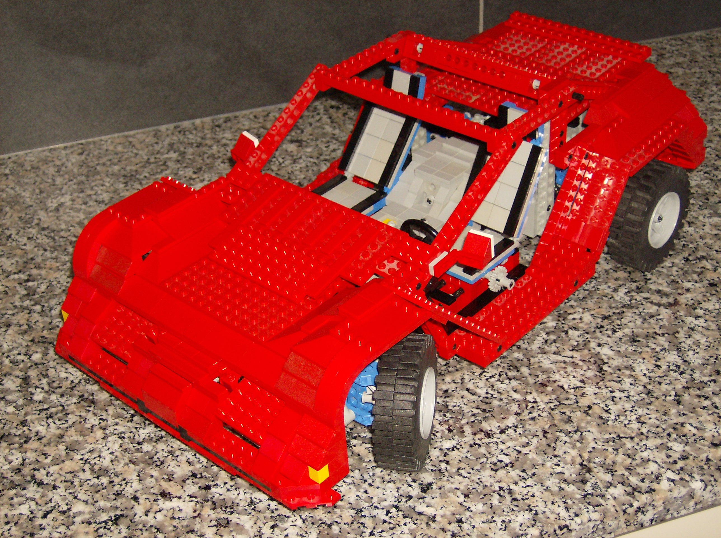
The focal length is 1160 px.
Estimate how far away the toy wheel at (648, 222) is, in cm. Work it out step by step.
Endpoints: (669, 164), (631, 266)
Actual span ≈ 8.3 cm
Apparent span = √((669 - 631)² + (266 - 164)²) = 109 px
Depth = focal length · actual span / apparent span = 1160 · 8.3 / 109 = 88.3 cm
